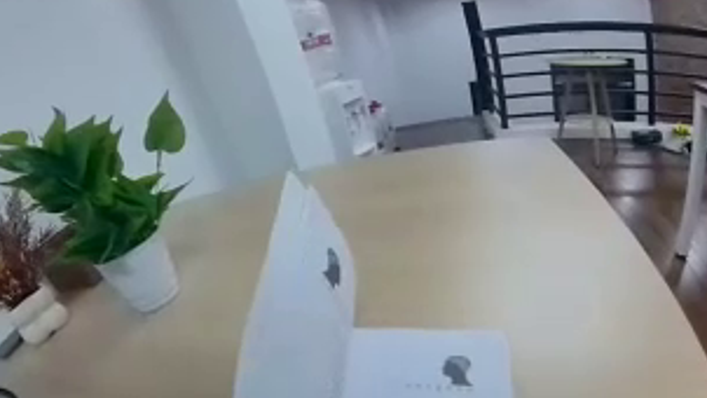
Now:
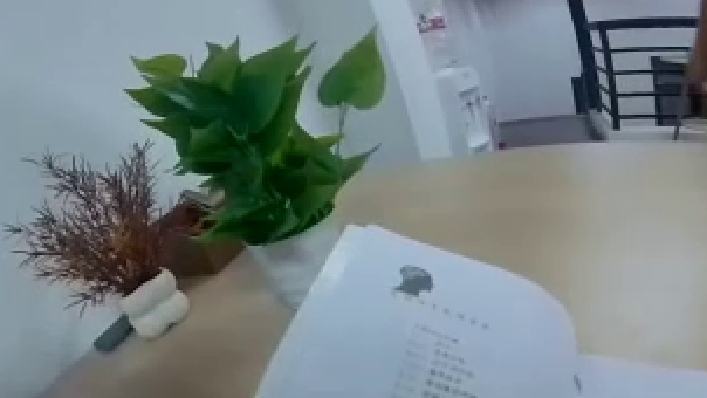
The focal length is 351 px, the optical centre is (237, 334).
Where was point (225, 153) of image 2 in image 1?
[64, 198]
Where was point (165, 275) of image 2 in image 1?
[43, 290]
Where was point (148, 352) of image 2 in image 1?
[38, 356]
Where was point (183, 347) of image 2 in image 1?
[67, 350]
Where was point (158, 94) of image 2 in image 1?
[6, 161]
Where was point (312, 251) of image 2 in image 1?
[138, 267]
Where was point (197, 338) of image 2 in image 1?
[78, 341]
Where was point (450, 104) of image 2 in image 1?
[334, 115]
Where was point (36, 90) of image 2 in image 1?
out of view
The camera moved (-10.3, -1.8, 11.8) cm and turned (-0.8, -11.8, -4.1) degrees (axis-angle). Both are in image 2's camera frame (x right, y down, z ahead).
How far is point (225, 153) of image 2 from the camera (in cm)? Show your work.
Same point in image 1: (64, 198)
Lens distortion: too large to triangulate
Depth by eye ≈ 29.1 cm
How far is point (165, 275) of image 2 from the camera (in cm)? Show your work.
Same point in image 1: (43, 290)
Lens distortion: too large to triangulate
Depth by eye ≈ 49.6 cm
